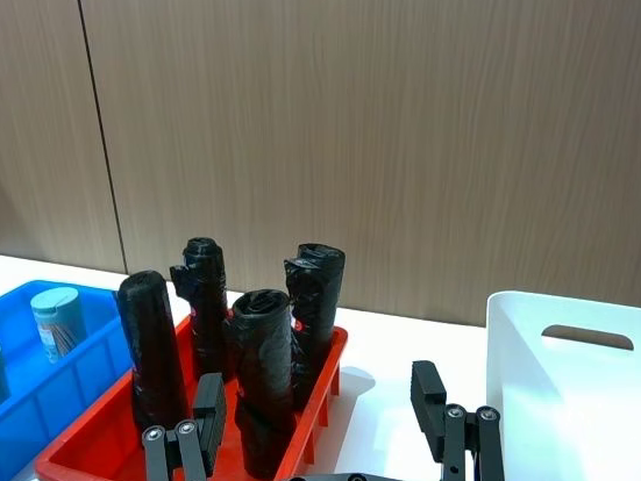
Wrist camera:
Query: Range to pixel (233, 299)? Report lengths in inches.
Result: 27.0
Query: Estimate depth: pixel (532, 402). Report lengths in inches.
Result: 18.7
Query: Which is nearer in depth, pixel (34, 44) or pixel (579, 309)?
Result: pixel (579, 309)
